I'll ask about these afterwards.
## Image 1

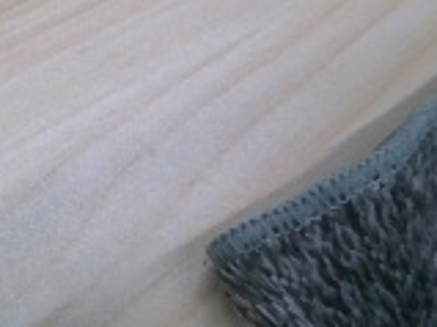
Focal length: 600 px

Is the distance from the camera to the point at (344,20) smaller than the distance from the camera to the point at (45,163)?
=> No.
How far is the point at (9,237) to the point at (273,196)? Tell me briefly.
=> Roughly 5.9 cm.
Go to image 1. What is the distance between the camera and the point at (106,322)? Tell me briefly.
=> Around 11.9 cm.
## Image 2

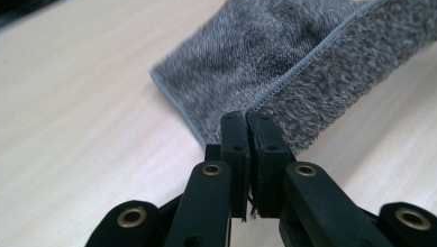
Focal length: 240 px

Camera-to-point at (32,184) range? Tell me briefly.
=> 20.4 cm, roughly.
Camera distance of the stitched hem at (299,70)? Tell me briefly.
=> 15.0 cm, roughly.
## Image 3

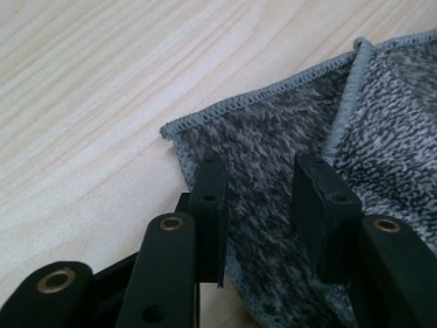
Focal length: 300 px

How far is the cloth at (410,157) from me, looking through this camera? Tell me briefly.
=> Roughly 10.1 cm from the viewpoint.
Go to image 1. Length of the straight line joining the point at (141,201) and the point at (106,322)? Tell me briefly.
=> Roughly 2.8 cm in a straight line.
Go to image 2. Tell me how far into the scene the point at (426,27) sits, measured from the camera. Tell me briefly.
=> I'd estimate 16.5 cm.
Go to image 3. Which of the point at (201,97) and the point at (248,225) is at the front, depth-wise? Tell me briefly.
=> The point at (248,225) is in front.
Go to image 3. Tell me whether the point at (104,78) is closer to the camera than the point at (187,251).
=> No.
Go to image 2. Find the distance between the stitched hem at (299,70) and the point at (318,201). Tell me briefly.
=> roughly 10.6 cm
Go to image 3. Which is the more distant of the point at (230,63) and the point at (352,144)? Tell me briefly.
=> The point at (230,63), I'd say.
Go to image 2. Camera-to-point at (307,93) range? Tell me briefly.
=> 15.6 cm or so.
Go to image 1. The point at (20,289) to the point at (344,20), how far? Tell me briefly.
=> It's about 10.8 cm.
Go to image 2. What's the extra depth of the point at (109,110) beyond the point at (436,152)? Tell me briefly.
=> by 5.7 cm
